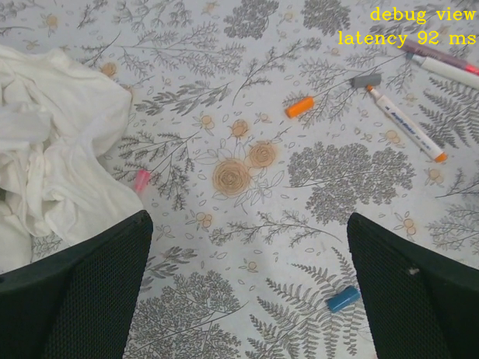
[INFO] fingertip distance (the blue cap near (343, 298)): 8 inches
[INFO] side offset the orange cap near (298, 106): right by 2 inches
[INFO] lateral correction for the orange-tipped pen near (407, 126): right by 6 inches
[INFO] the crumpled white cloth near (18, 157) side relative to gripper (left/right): left
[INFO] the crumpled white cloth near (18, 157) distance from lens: 12 inches
